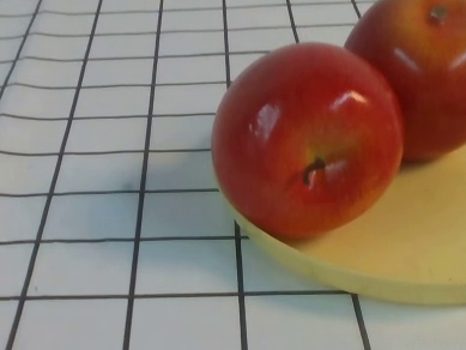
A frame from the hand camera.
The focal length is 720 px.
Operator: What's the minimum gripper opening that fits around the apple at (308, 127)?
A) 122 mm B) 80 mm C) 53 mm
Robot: B) 80 mm
